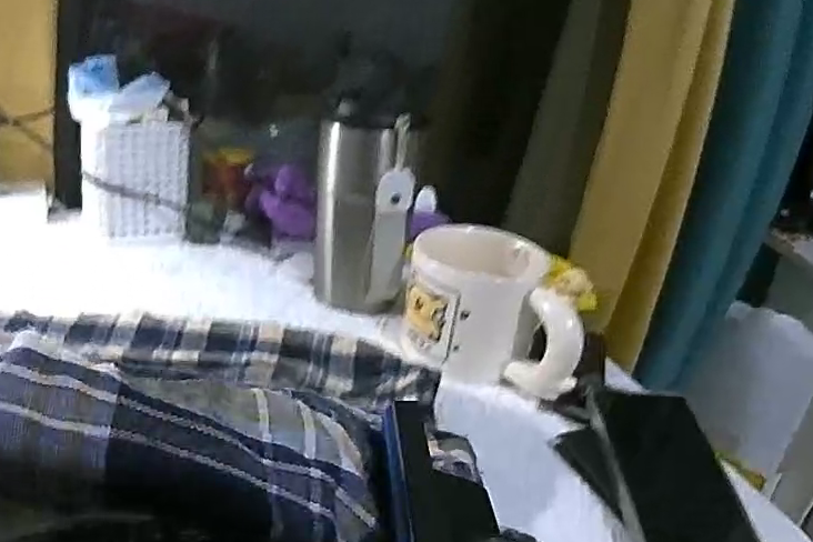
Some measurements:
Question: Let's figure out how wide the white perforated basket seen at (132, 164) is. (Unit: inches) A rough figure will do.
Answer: Approximately 4 inches

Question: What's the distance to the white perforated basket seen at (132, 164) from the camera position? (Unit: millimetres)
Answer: Approximately 592 millimetres

